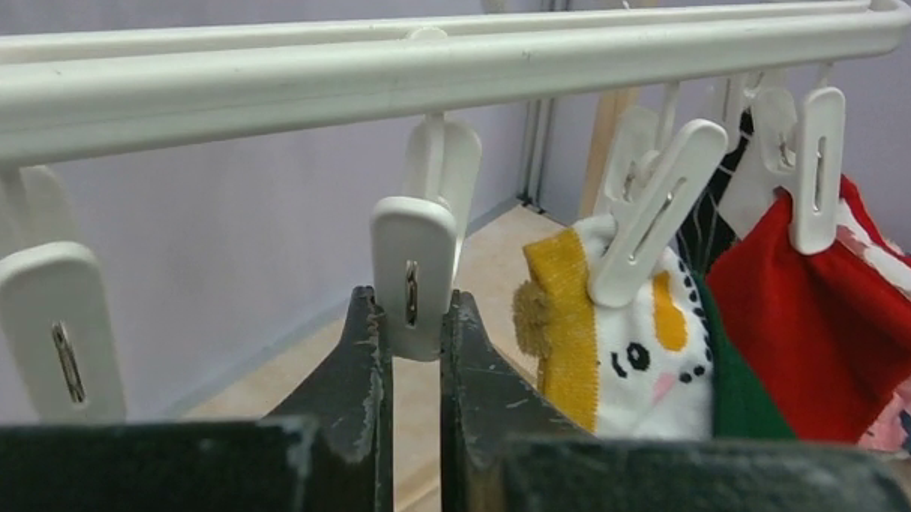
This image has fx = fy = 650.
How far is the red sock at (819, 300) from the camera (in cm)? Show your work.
True span ≈ 6.9 cm
Edges: (750, 233), (902, 380)
Apparent span = √((902 − 750)² + (380 − 233)²) = 211 px
Distance = focal length × true span ÷ apparent span = 650 × 6.9 ÷ 211 = 21.3 cm
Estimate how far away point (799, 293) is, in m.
0.21
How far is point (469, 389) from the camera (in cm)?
8.9
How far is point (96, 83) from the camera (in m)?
0.08
